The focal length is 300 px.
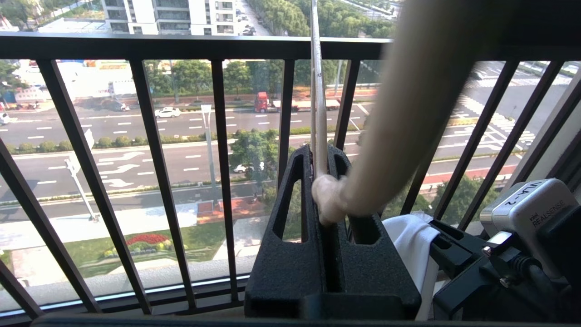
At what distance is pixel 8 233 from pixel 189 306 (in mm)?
413

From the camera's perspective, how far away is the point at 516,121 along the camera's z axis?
726 mm

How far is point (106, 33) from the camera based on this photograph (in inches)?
14.98

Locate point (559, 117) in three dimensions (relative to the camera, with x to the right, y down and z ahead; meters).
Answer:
(0.675, -0.130, 0.748)

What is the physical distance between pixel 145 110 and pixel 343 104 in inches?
13.35

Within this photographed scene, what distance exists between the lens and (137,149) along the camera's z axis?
1.701 ft

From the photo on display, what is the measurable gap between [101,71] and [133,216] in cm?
30.1

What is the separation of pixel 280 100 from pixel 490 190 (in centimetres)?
72.2

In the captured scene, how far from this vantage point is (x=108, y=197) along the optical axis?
55.2cm

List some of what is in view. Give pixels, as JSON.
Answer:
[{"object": "thin cream hanger", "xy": [317, 91]}]

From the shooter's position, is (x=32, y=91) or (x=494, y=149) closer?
(x=32, y=91)

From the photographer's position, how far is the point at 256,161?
1.941ft

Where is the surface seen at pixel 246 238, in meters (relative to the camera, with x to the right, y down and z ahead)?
(-0.114, 0.170, 0.719)

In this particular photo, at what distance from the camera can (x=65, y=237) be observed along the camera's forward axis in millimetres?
589

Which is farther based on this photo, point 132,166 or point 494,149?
point 494,149

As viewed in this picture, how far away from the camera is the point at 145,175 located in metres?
0.554

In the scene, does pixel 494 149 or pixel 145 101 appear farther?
pixel 494 149

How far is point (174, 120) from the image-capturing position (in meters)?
0.505
